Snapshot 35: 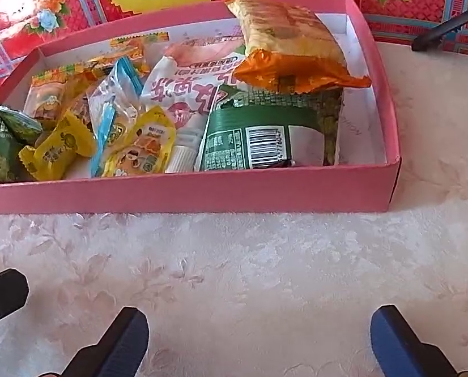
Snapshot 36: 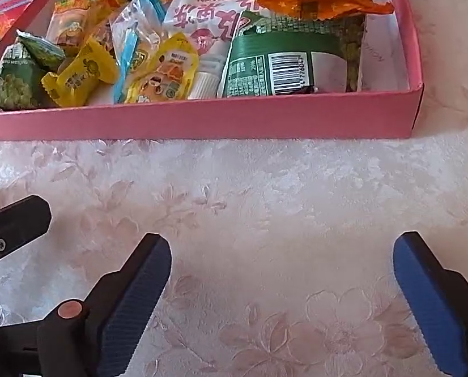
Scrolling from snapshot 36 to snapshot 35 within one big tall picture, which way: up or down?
up
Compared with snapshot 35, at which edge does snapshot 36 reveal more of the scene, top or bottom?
bottom
